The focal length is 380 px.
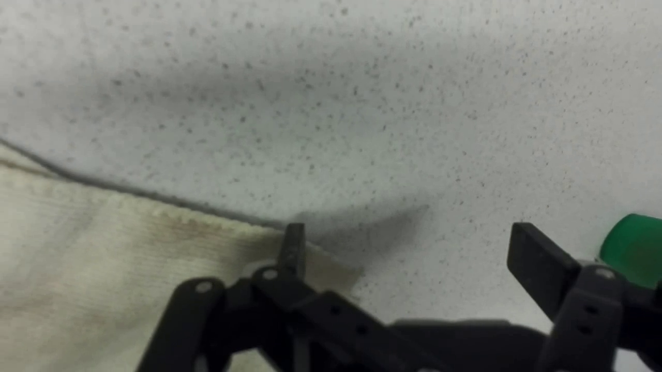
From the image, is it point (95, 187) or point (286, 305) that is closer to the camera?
point (286, 305)

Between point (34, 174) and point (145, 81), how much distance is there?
4.4 centimetres

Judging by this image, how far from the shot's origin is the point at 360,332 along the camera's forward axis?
84 millimetres

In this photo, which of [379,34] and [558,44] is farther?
[558,44]

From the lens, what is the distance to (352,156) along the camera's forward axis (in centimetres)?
17.0

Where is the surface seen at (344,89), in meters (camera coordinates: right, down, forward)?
(0.005, -0.040, 0.153)

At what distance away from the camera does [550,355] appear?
2.94 inches

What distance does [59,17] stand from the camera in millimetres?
105

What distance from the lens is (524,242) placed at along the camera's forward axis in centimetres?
14.7

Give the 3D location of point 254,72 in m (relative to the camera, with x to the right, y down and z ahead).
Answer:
(-0.027, -0.040, 0.134)

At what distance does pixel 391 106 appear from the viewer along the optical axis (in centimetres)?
16.7

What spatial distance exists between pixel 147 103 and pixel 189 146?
0.020 metres

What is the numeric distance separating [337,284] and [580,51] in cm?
18.4

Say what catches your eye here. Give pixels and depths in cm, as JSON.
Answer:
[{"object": "green cup", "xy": [633, 250], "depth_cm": 31.3}]

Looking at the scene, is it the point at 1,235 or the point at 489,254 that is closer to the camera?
the point at 1,235

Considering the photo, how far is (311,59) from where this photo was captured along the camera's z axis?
141mm

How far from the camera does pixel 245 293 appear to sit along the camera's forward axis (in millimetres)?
114

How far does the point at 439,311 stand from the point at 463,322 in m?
0.178
